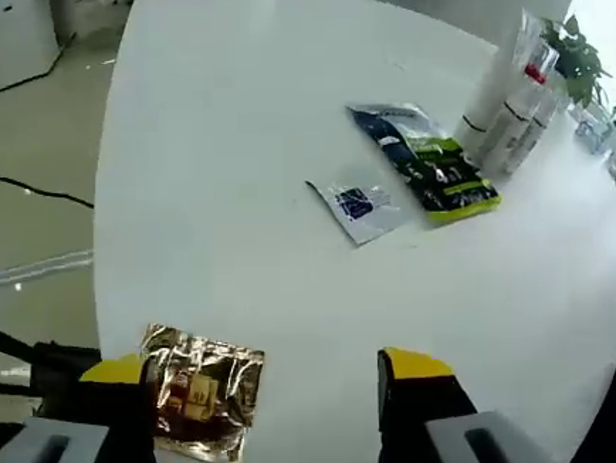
Estimate how far from the lens the white desk @ (222, 144) is. In centimeters, please.

22.5 cm

Identify the one closer to the camera: the spot at (400, 67) or the crinkled gold foil sachet @ (203, 394).

the crinkled gold foil sachet @ (203, 394)

How far is the spot at (98, 128) from where the picture was taken (centimeters)?

120.8 cm

